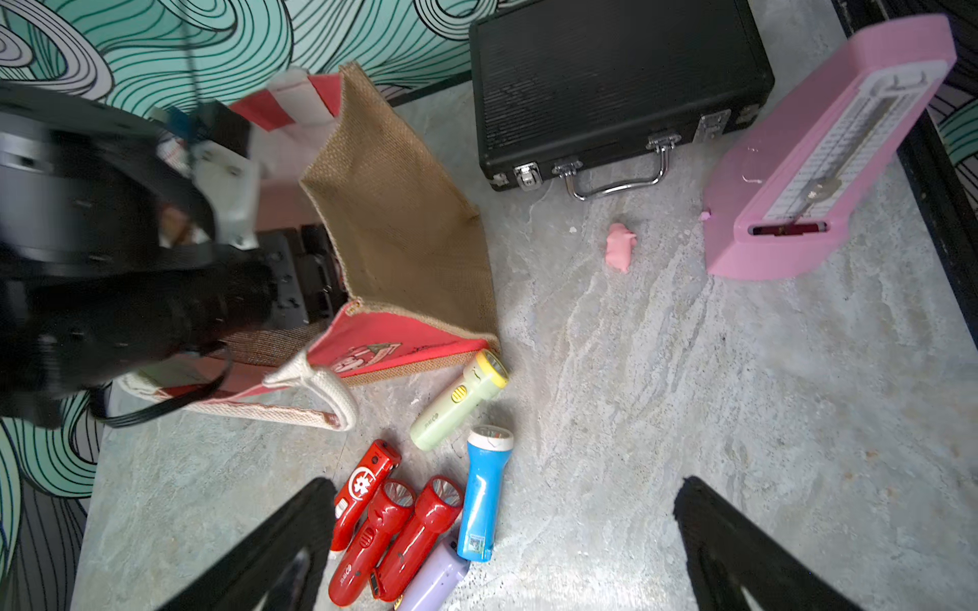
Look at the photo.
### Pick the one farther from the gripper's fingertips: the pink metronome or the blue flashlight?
the pink metronome

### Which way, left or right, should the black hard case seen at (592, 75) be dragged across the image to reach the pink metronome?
right

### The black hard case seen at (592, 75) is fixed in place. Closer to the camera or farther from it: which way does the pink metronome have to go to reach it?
farther

